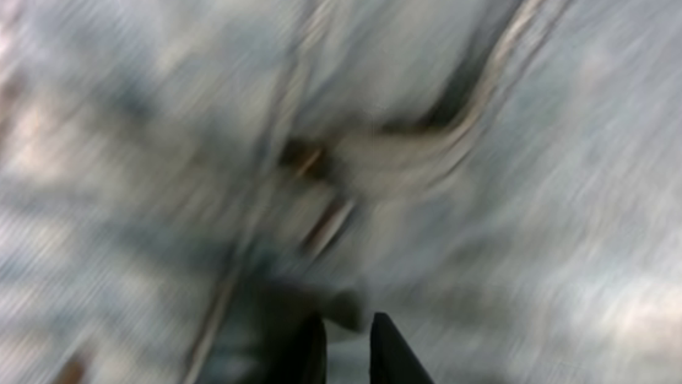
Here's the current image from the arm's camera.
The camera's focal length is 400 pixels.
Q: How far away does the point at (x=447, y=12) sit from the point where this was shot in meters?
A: 0.09
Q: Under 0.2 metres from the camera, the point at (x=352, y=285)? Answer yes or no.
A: yes
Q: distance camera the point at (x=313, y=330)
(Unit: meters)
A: 0.08
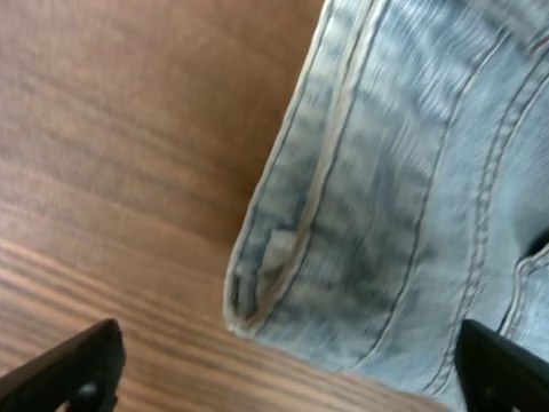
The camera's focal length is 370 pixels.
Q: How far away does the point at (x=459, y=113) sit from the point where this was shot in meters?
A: 0.14
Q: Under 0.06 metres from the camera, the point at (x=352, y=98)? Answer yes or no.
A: no
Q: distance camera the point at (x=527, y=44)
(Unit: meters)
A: 0.13
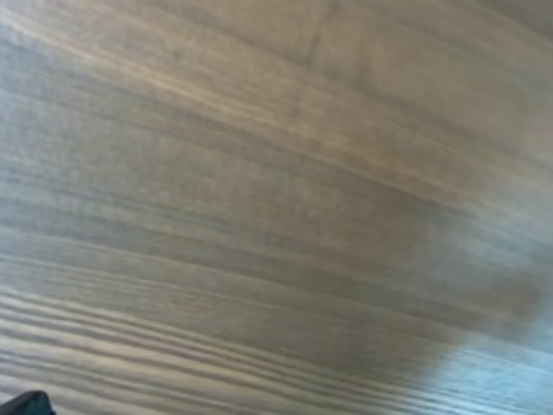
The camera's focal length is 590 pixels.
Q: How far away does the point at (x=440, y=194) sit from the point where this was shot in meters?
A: 0.39
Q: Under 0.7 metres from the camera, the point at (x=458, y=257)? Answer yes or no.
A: yes
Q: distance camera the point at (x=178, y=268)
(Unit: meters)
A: 0.33
